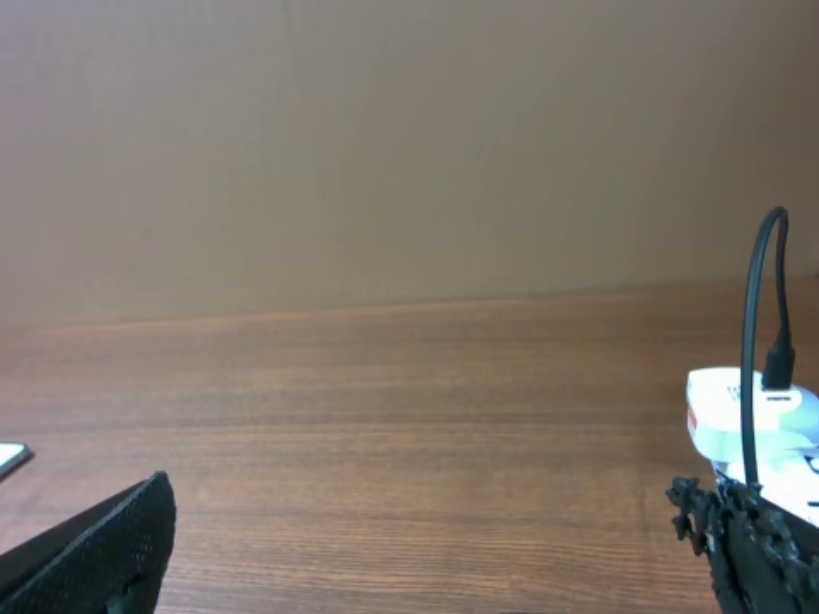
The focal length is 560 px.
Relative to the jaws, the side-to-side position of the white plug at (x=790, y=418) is 19.6 cm right.
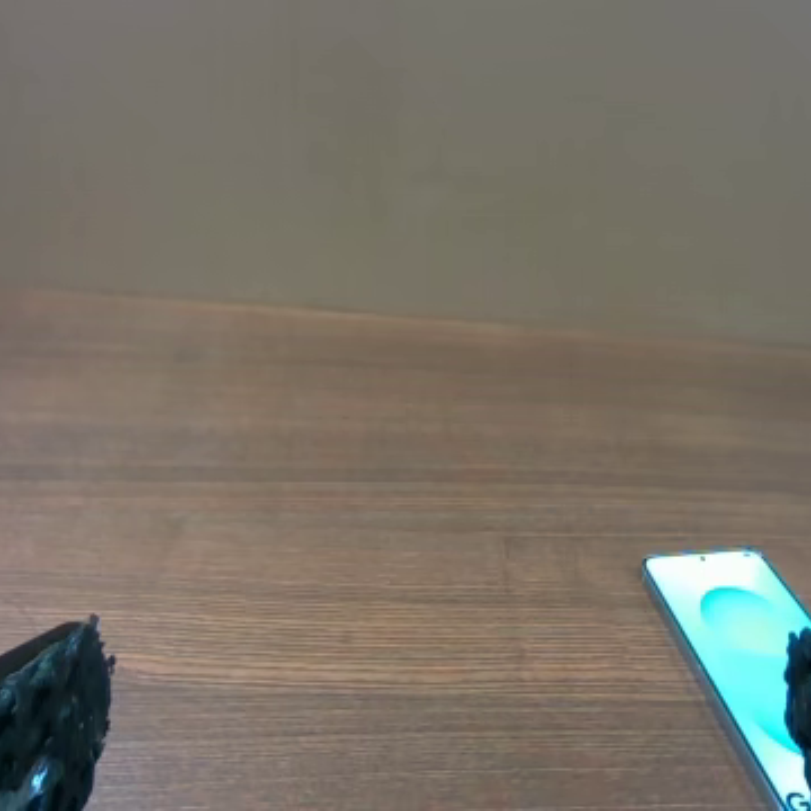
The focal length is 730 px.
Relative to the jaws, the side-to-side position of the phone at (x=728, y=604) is 12.7 cm right.
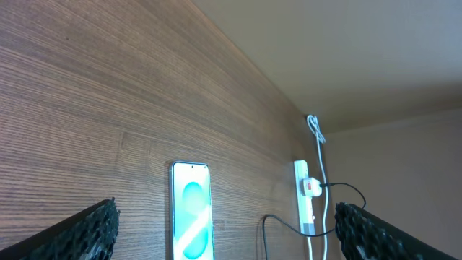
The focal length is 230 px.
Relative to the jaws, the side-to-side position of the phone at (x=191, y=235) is 4.9 cm left.
